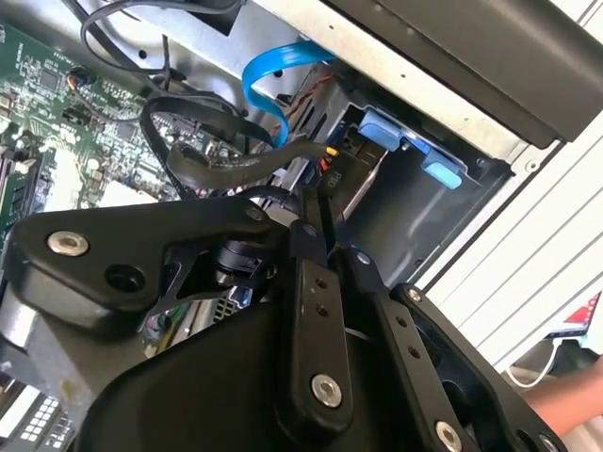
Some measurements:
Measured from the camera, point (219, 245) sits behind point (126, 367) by 3.9 cm.
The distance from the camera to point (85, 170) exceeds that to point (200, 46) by 11.6 cm.
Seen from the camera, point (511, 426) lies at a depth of 8.1 cm.
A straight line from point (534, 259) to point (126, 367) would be 38.9 cm long.
